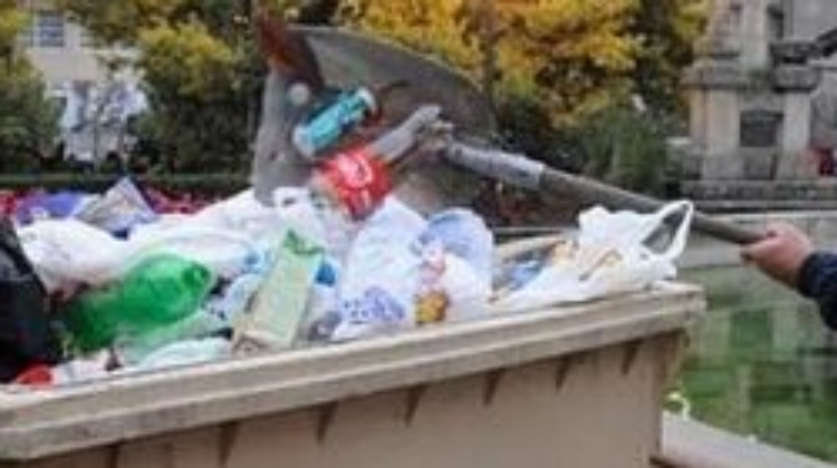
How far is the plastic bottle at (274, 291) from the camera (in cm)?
214.8
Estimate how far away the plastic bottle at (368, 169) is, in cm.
258.8
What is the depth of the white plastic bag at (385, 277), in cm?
230.5
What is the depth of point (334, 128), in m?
2.775
